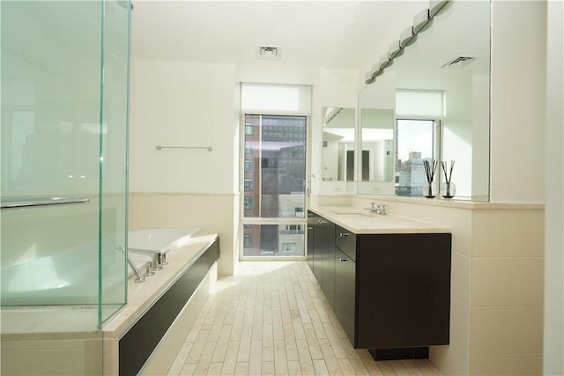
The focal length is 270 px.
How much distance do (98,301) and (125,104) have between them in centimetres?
78

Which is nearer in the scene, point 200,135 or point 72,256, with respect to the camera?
point 72,256

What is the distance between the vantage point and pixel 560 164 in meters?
0.39

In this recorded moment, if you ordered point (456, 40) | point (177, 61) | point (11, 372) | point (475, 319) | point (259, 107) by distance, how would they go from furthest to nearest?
point (259, 107) > point (177, 61) > point (456, 40) > point (475, 319) > point (11, 372)

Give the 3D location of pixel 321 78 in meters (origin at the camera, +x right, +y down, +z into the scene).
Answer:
(0.46, -1.29, 3.13)

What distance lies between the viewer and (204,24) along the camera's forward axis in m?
2.40

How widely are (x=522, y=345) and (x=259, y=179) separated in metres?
3.04

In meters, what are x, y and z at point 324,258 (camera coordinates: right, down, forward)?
(0.36, 0.59, 2.21)

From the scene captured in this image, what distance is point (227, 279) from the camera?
2977 millimetres

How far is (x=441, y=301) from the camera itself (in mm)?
1438

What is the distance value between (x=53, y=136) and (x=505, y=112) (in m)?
1.98

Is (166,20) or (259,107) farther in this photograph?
(259,107)

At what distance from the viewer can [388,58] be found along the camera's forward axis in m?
2.30

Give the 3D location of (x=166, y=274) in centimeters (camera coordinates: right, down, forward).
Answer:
(-67, 50, 153)

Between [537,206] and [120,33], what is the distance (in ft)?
6.65

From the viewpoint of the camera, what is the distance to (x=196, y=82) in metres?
3.09

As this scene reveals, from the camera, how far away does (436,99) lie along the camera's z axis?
67.4 inches

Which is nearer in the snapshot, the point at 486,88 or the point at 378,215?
the point at 486,88

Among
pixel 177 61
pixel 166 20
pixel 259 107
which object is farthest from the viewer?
pixel 259 107

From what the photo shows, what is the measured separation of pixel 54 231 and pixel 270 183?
292 cm

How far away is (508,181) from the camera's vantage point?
131cm

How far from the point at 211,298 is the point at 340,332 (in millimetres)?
1215

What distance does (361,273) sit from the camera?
1.42 metres
